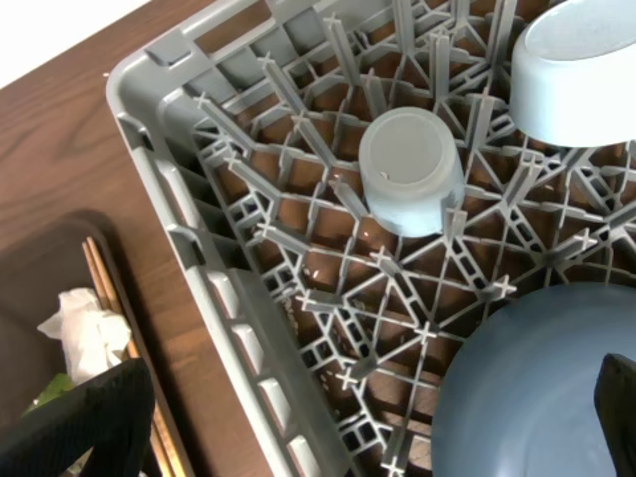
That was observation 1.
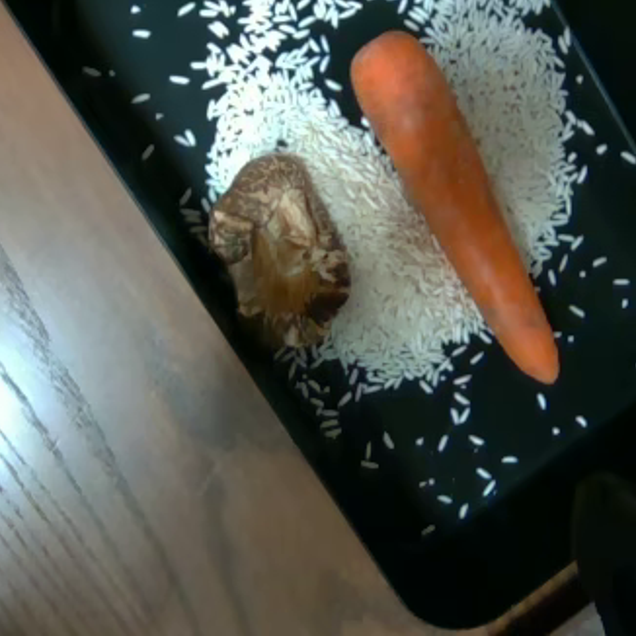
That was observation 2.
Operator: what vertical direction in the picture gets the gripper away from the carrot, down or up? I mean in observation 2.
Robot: down
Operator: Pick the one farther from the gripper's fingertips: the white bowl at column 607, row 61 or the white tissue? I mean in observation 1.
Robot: white tissue
